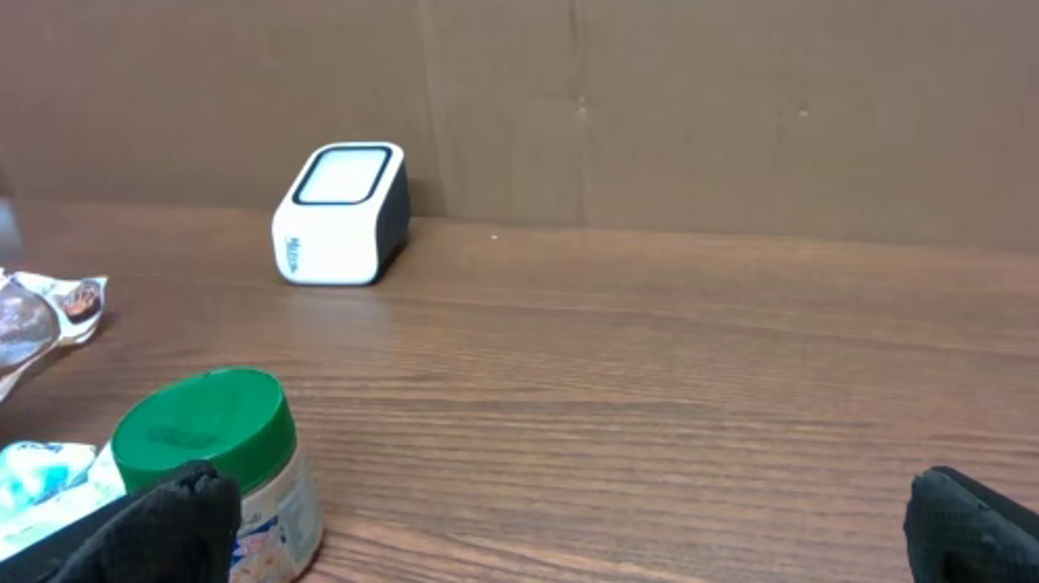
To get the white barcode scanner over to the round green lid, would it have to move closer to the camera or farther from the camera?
Closer.
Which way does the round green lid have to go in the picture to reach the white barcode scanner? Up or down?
Up.
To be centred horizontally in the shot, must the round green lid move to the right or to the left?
Right.
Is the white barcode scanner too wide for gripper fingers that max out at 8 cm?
Yep.
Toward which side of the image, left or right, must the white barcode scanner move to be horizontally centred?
Right.
